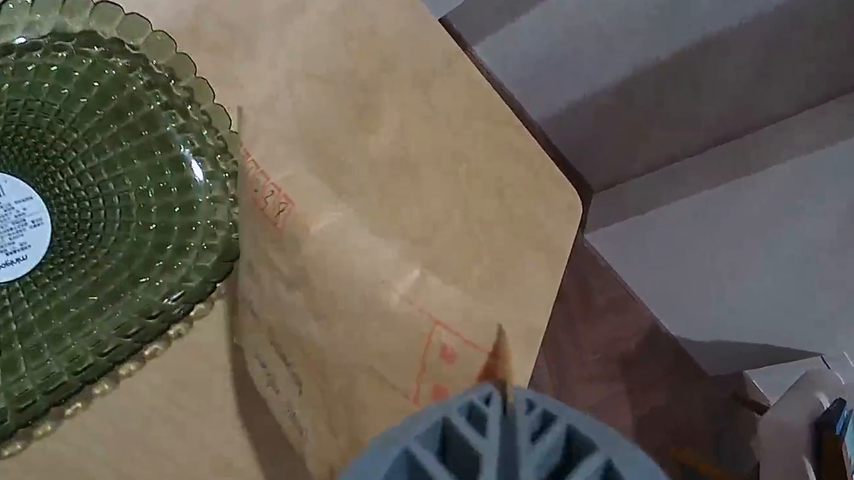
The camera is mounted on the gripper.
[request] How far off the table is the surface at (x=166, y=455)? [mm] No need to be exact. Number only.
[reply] 0
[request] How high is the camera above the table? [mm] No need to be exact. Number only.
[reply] 285
